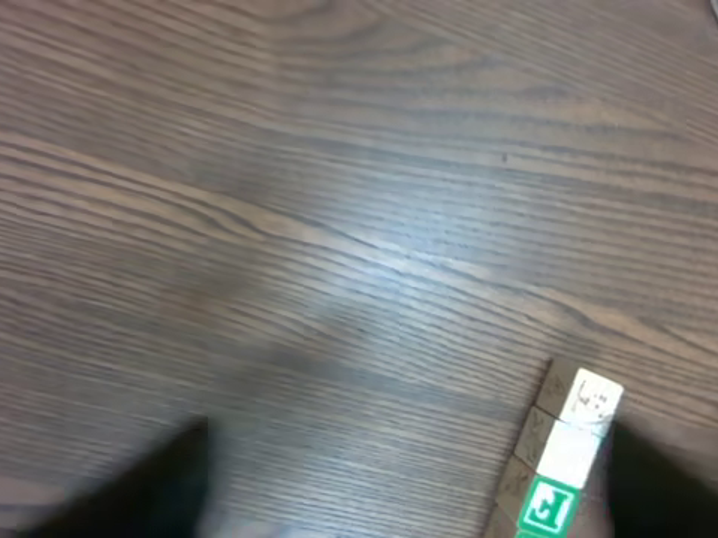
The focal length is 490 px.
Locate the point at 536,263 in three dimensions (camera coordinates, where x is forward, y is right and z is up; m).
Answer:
(0.280, 0.105, 0.003)

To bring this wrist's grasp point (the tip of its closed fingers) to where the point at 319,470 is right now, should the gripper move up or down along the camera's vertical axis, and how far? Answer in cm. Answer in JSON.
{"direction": "down", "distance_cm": 7.5}

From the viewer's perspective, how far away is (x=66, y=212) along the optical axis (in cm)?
25.2

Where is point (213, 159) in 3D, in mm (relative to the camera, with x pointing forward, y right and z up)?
(260, -75, 57)

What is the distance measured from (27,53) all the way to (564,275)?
1.005 ft

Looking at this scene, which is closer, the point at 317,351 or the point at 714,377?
the point at 317,351

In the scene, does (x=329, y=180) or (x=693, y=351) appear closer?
(x=329, y=180)

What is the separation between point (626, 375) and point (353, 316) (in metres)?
0.174

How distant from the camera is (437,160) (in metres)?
0.274

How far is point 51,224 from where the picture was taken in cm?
25.1

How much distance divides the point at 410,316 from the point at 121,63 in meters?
0.198

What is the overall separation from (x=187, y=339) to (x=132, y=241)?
0.057 metres

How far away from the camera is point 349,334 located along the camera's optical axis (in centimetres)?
26.8

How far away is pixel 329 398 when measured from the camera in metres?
0.267

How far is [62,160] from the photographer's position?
0.824 feet

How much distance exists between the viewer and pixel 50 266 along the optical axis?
0.251m

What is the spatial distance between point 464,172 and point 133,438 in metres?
0.225

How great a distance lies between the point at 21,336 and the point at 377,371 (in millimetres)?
177

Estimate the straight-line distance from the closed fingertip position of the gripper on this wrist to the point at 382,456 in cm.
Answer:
18.9

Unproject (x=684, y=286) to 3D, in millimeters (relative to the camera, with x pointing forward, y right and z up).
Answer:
(292, 208, -11)

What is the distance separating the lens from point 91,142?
253mm

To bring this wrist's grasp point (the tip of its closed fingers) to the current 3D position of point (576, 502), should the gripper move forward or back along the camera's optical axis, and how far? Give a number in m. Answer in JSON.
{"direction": "back", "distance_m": 0.019}

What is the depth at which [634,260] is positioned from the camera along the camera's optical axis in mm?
288

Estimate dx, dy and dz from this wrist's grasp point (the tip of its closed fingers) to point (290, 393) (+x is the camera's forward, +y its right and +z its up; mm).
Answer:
(169, -43, -33)
